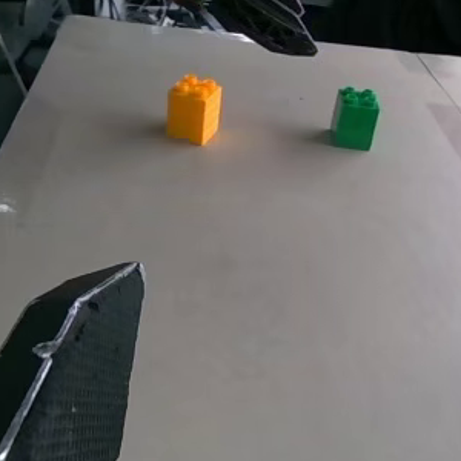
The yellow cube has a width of 1.5 inches.
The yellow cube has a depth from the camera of 16.5 inches.
